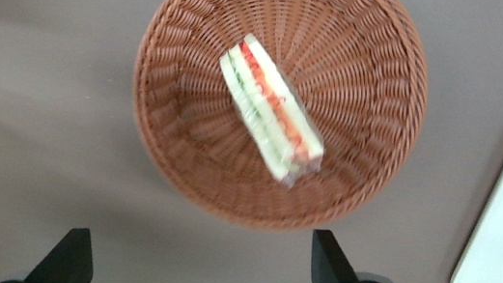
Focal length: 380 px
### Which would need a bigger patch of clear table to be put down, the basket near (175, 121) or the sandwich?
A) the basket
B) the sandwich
A

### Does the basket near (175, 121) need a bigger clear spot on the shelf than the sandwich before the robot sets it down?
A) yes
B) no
A

